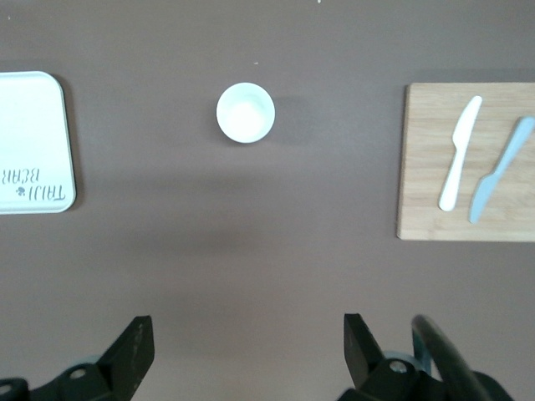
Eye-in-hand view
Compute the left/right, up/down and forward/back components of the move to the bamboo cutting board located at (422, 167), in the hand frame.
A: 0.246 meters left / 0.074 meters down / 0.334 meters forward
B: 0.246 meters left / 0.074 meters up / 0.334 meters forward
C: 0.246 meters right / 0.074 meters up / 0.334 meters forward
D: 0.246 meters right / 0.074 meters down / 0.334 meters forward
C

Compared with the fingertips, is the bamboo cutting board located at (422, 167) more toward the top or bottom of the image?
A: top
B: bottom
A

